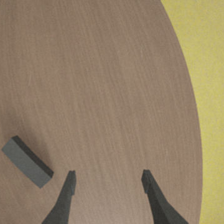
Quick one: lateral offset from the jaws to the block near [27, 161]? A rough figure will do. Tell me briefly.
111 mm left, more or less.
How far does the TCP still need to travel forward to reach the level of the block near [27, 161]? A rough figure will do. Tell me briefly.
Around 42 mm forward.
